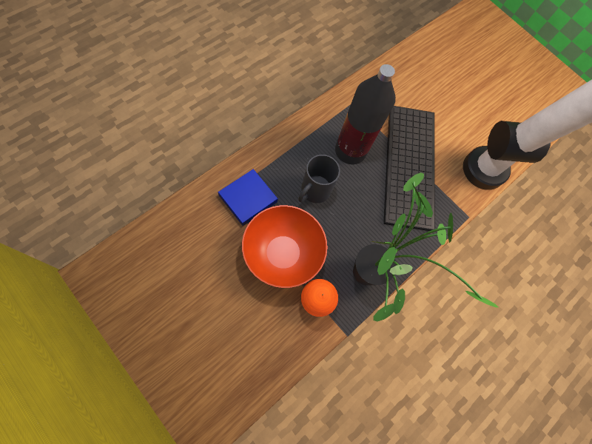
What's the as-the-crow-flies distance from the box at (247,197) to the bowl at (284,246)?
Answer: 152 millimetres
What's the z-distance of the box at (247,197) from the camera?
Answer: 954 millimetres
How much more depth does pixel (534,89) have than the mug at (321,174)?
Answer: 186 millimetres
